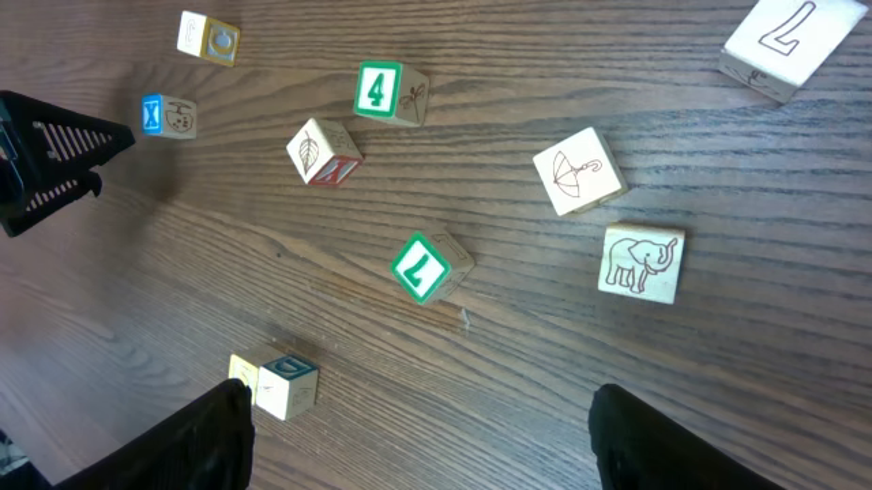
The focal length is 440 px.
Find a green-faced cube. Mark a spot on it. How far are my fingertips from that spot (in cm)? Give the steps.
Where the fingertips would meet: pixel (431, 405), depth ≈ 9.5 cm
Green-faced cube: pixel (391, 95), depth ≈ 24.0 cm
Ahead = object depth − fingertip depth = 24.0 − 9.5 = 14.5 cm
Right of the fingertips ≈ -2.2 cm
Down from the fingertips ≈ -11.5 cm
Straight-line distance = √(ahead² + right² + down²) = √(14.5² + (-2.2)² + (-11.5)²) = 18.6 cm
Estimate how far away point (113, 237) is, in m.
0.467
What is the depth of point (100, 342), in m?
0.498
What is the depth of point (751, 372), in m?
0.191
